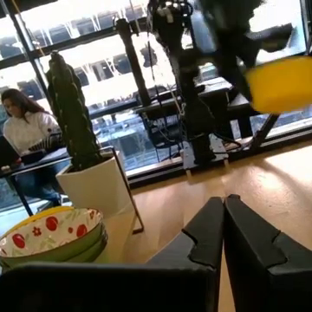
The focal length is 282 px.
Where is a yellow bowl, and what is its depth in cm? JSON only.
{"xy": [285, 83], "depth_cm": 40.4}
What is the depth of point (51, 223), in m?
0.39
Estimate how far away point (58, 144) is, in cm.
224.5
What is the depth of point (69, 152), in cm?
59.9
